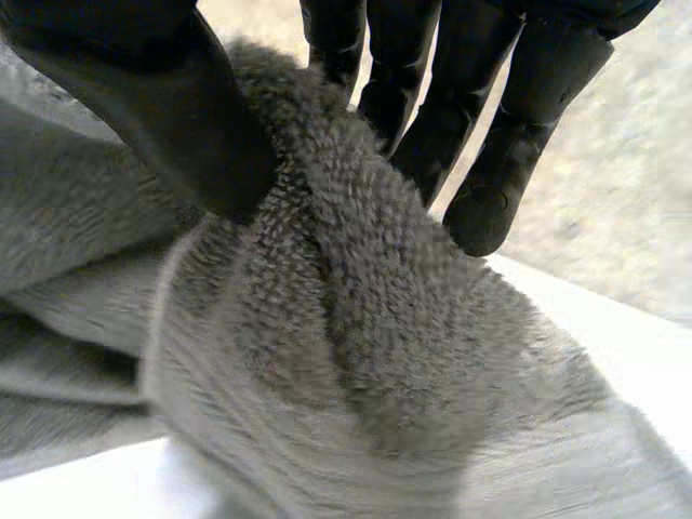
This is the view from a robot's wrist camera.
**i need the depth for the surface at <649, 253>
I need it in m. Reply in plain English.**
Somewhere near 0.557 metres.

**Any idea how far the surface at <641, 109> is from the surface at <626, 129>? I need it in m. Reply in plain English.**
~0.027 metres

**Work out how far the surface at <626, 129> is from the camera's viewpoint. I need it in m. Reply in plain English.**
Depth: 0.540 metres.

**Find the depth of the surface at <641, 109>. I need it in m. Reply in plain English.**
0.529 metres from the camera.

